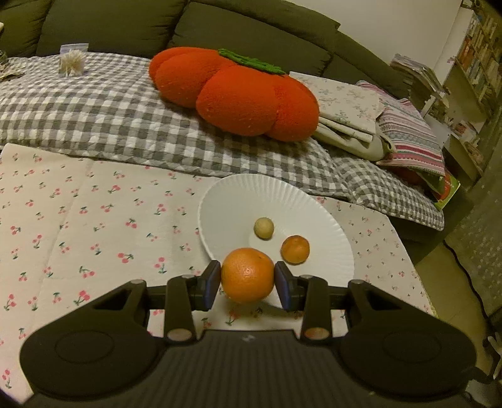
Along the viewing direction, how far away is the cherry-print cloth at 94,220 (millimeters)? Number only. 232
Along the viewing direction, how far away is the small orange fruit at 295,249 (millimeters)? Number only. 281
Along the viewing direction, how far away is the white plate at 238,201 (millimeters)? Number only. 313
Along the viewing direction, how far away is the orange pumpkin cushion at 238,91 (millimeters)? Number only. 318
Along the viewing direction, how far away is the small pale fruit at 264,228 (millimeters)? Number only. 301
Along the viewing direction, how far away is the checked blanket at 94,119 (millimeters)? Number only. 281
